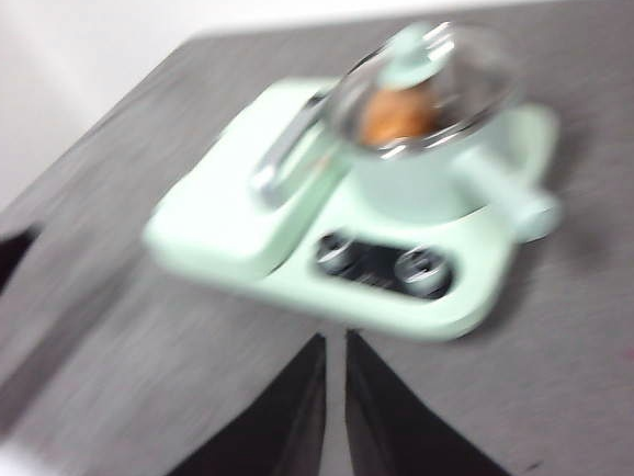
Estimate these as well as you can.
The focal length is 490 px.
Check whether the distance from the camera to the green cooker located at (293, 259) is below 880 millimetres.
yes
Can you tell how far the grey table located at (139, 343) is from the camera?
535 millimetres
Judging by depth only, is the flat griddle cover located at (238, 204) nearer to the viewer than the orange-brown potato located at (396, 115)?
no
